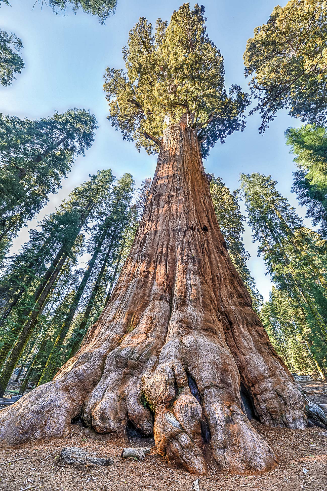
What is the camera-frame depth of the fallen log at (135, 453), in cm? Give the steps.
Edge pixels: (121, 454), (150, 452)
Actual span parallel to the image plane: about 27.3 cm
Span in pixels = sqrt((150 - 121)^2 + (454 - 452)^2) = 29 px
Focal length: about 200 px
Distance = focal length * actual span / span in pixels = 200 * 27.3 / 29 = 188.3 cm
